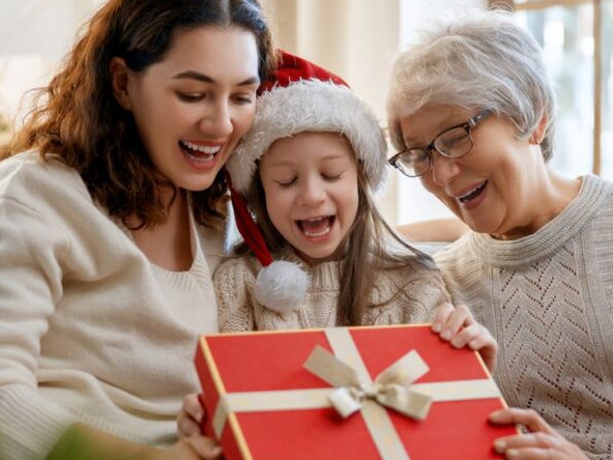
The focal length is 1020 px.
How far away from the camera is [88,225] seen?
150 cm

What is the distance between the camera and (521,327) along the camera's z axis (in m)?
1.72

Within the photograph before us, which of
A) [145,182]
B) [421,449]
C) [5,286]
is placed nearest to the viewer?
[421,449]

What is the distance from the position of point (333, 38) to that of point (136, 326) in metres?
2.46

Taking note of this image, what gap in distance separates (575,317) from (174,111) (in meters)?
0.73

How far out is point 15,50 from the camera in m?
4.10

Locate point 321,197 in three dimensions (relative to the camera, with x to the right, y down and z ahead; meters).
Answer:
(0.02, -0.05, 1.67)

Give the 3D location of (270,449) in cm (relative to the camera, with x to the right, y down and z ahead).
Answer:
(-4, 24, 111)

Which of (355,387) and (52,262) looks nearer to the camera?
(355,387)

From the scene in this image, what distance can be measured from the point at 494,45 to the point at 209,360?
798 millimetres

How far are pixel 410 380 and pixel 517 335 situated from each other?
0.51 meters

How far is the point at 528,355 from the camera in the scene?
5.55 feet

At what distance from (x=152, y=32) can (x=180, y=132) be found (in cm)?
15

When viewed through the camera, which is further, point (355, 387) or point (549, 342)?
point (549, 342)

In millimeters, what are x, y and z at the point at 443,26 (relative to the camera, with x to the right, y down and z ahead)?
(238, -352, 1773)

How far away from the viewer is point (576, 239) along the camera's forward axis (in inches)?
67.6

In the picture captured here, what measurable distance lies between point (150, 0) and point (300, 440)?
0.76m

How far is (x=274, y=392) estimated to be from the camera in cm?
120

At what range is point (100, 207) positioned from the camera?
157 centimetres

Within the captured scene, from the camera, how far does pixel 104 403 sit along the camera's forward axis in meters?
1.46

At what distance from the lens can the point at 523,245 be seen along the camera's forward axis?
174 cm

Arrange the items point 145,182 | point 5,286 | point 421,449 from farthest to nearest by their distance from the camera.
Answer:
point 145,182
point 5,286
point 421,449
